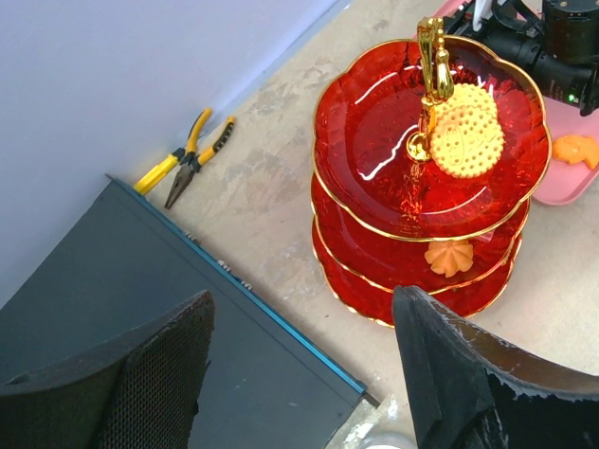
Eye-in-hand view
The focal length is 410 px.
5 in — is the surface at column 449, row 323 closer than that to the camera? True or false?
true
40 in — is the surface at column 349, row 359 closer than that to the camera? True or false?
true
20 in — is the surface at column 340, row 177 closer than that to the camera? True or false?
true
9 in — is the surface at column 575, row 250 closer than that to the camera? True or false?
false
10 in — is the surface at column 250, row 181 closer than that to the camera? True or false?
false
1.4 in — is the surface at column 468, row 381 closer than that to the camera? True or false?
false
